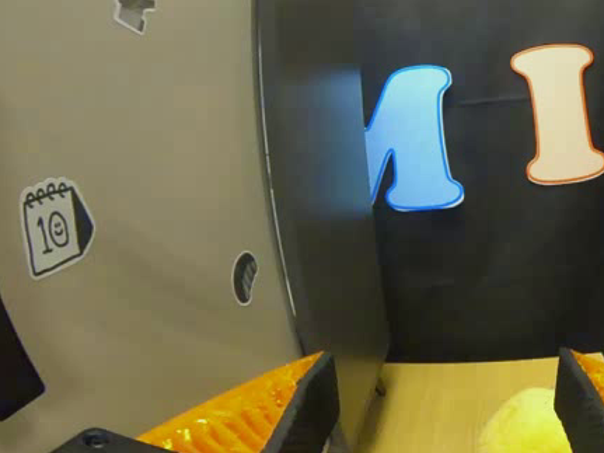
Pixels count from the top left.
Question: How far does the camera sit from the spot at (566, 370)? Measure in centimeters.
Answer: Roughly 12 centimeters

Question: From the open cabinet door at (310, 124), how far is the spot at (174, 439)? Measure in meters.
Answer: Roughly 0.38 meters

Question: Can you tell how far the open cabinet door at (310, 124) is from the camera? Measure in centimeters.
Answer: Roughly 44 centimeters

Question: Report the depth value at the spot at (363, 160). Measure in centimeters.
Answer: Roughly 65 centimeters

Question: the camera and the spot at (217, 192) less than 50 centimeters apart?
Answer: Yes

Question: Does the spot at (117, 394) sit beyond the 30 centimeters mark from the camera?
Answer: No

